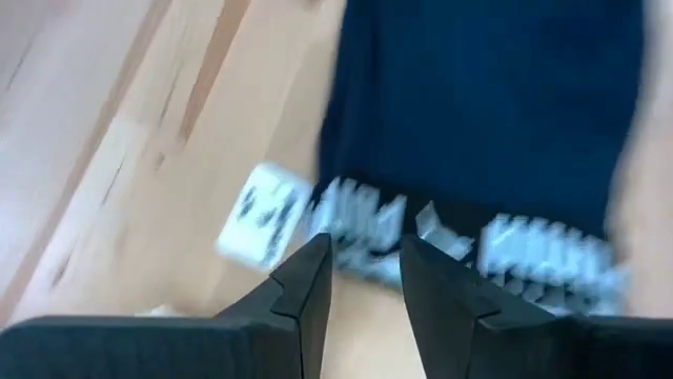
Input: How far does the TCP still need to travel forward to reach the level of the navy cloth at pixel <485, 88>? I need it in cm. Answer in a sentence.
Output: The approach-axis offset between the TCP and the navy cloth at pixel <485, 88> is 13.2 cm.
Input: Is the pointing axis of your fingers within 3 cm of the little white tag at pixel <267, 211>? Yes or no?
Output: no
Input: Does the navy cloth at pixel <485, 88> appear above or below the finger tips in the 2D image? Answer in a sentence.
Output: The navy cloth at pixel <485, 88> appears above the finger tips in the 2D image.
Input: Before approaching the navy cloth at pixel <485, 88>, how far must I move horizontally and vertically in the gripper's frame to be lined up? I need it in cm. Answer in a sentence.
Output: The gripper should go 8.4 cm to the right and 4.4 cm up.
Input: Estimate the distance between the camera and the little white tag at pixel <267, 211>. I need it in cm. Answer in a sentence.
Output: Seen from the camera, the little white tag at pixel <267, 211> lies at a depth of 19.4 cm.
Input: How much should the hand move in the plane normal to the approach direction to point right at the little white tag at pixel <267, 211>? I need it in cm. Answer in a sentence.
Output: It's 5.1 cm to the left and 2.1 cm down in the gripper's frame.
